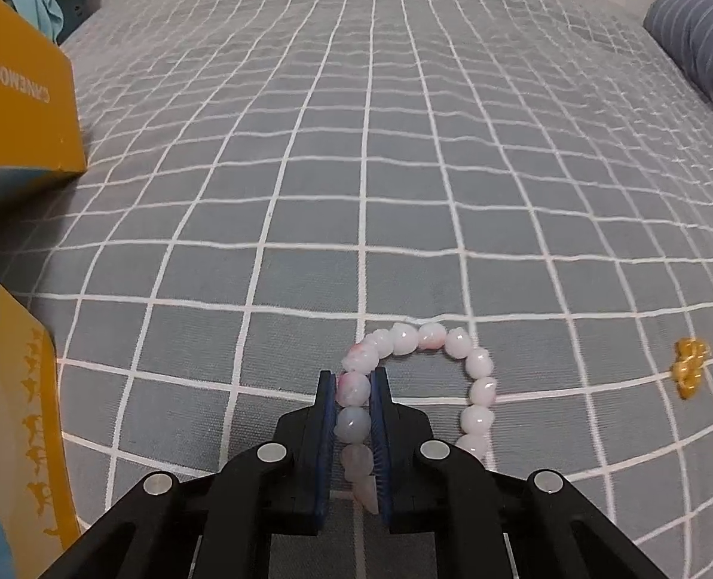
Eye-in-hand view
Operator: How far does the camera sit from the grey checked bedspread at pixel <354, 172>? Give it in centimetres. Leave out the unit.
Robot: 21.1
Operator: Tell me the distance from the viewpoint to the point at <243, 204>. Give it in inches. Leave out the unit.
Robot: 7.7
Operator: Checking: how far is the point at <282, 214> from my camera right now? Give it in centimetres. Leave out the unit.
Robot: 19.0
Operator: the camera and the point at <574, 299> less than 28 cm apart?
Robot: yep
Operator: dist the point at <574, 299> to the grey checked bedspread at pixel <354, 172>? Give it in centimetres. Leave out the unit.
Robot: 14.1
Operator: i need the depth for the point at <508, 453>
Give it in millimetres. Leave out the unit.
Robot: 118
